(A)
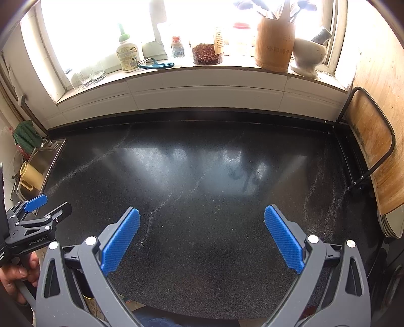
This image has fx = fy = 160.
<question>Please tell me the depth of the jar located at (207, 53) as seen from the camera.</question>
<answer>0.307 m.</answer>
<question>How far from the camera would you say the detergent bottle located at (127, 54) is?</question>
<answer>0.319 m.</answer>
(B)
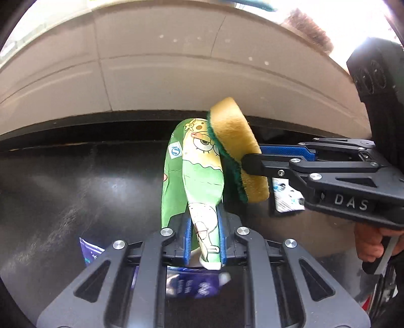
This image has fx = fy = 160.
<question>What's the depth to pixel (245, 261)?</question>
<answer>0.065 m.</answer>
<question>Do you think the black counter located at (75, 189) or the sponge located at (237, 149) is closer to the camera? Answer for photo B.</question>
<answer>The sponge.</answer>
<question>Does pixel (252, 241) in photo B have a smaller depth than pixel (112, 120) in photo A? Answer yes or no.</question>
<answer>Yes.</answer>
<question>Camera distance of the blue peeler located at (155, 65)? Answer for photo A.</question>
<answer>0.354 m.</answer>
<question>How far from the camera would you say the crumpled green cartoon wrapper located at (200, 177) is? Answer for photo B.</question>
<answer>0.112 m.</answer>
